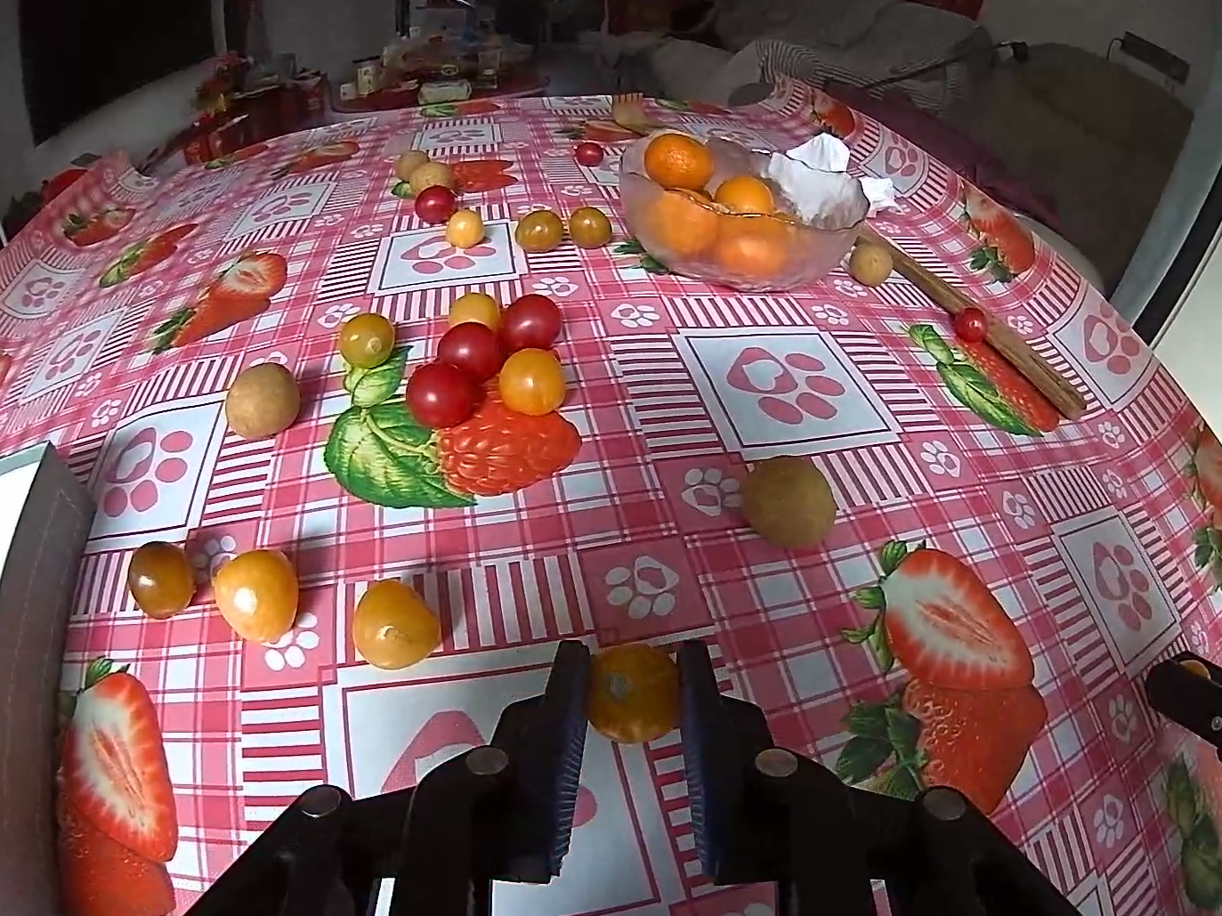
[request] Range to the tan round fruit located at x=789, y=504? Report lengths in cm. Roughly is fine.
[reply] 14 cm.
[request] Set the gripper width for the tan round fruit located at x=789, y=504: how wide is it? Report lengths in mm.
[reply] 26 mm.
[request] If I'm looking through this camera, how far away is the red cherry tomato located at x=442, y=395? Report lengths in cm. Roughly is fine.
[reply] 16 cm.
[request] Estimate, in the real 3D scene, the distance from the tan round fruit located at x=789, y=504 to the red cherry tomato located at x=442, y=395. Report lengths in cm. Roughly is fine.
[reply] 11 cm.
